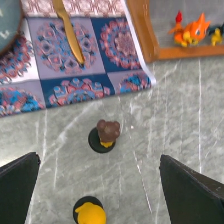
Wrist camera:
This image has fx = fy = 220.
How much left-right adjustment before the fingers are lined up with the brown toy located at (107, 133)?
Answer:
That's 0.004 m to the right.
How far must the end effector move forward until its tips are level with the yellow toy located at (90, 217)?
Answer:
About 0.010 m, forward only.
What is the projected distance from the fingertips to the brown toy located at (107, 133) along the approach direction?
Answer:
0.115 m or so.
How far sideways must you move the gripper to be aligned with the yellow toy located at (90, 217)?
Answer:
Close to 0.016 m to the left.
